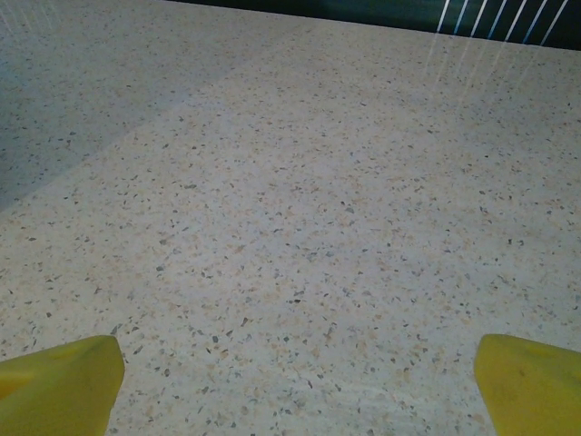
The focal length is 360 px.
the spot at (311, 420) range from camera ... 14.6 centimetres
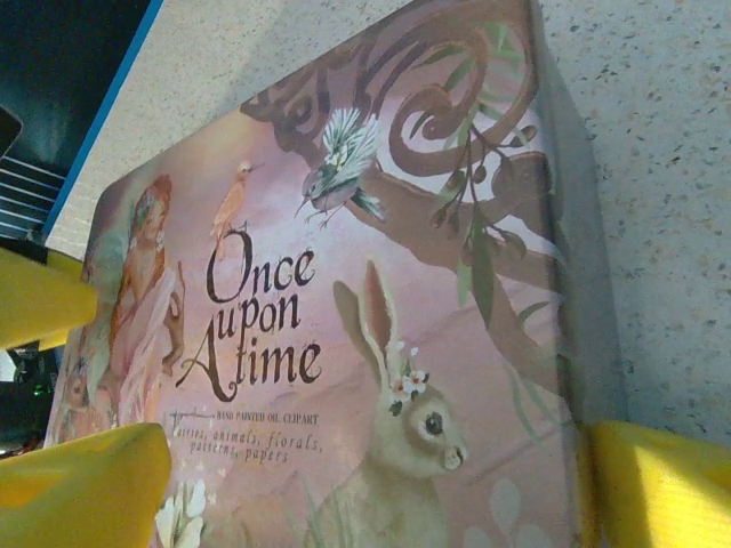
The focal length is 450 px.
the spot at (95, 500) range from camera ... 7.1 centimetres
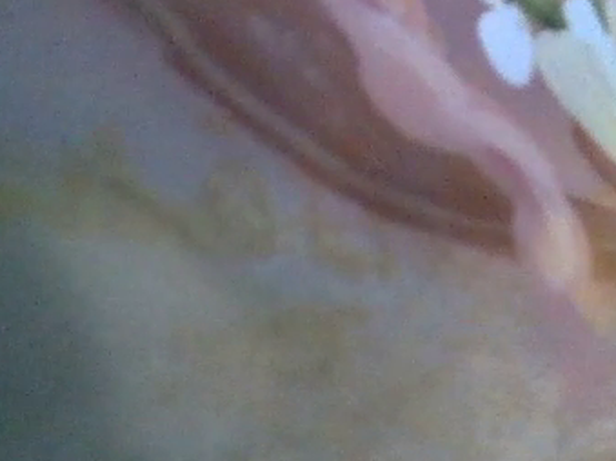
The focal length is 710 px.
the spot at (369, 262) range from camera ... 3.7 centimetres
